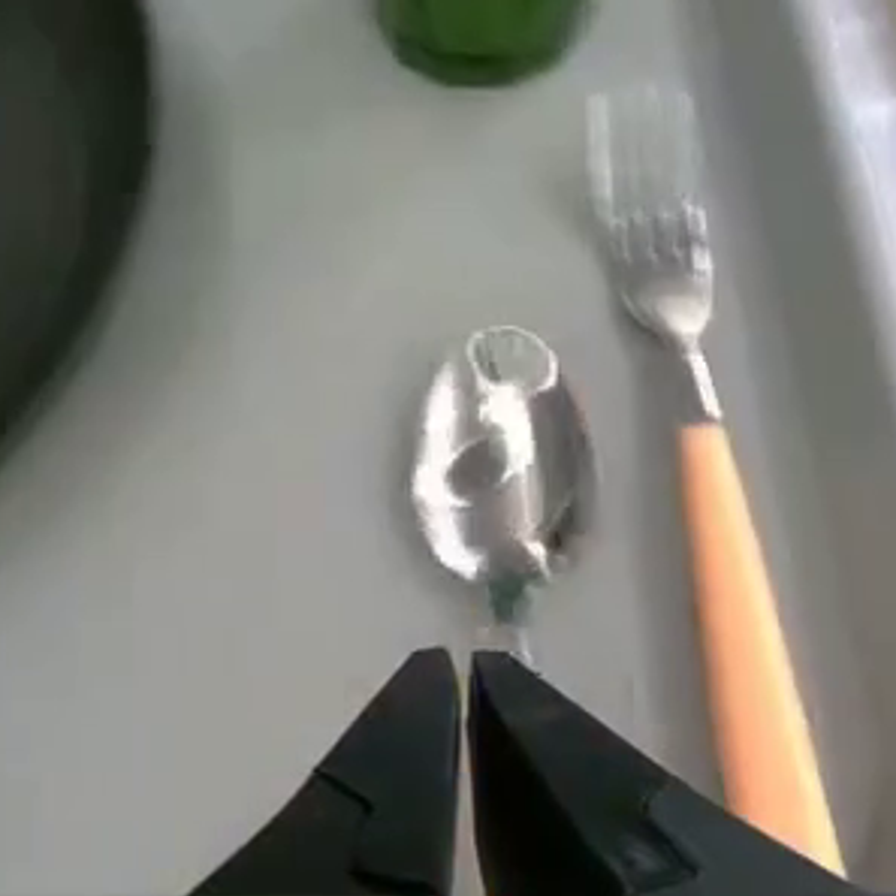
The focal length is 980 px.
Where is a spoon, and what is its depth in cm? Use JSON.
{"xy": [502, 466], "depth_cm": 24.2}
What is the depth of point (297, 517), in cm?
24.2
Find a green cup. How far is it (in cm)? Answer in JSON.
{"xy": [475, 43], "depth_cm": 24.8}
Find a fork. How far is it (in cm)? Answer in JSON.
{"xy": [644, 137], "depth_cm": 26.5}
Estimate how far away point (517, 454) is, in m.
0.242
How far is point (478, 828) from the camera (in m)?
0.094
